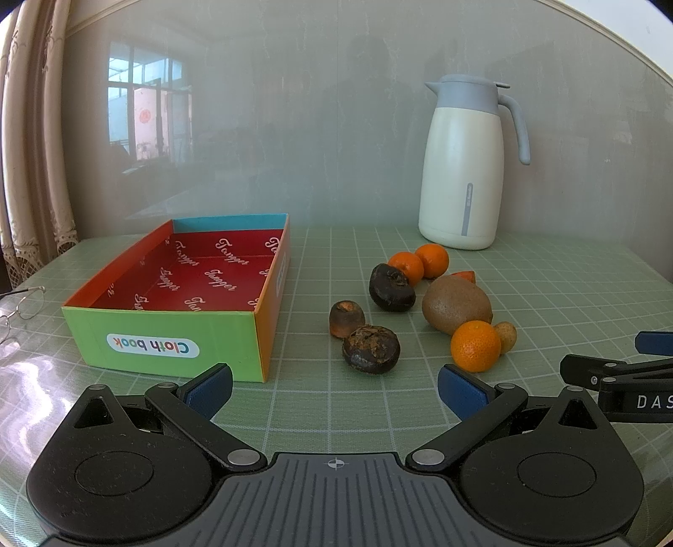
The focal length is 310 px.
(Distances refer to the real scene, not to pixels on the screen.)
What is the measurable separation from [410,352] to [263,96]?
0.473 meters

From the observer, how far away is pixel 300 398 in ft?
0.652

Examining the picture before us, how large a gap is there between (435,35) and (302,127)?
0.985 feet

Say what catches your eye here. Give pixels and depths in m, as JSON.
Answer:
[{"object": "fruits", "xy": [456, 306], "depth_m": 0.238}, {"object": "box", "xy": [168, 340], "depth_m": 0.185}, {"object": "checked table mat", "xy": [568, 294], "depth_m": 0.324}]

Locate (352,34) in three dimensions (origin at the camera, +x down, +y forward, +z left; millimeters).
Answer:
(-434, 402, -28)

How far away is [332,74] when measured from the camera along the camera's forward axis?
0.438 metres

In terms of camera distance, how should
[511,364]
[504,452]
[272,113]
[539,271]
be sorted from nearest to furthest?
[504,452], [511,364], [539,271], [272,113]

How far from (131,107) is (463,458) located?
0.702 meters

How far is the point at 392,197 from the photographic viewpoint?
0.536 m

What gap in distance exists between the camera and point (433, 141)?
0.405 m

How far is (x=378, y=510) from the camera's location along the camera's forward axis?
0.151ft

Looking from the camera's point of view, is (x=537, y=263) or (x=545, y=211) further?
(x=545, y=211)

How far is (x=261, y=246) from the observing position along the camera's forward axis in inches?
15.77

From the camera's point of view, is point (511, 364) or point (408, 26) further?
point (408, 26)

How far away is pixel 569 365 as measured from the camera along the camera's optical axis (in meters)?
0.150

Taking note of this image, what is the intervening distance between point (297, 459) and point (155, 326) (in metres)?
0.161

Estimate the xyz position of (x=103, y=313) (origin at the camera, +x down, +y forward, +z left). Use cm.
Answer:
(1.5, 17.2, 15.8)

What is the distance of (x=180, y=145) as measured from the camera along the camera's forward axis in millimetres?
489
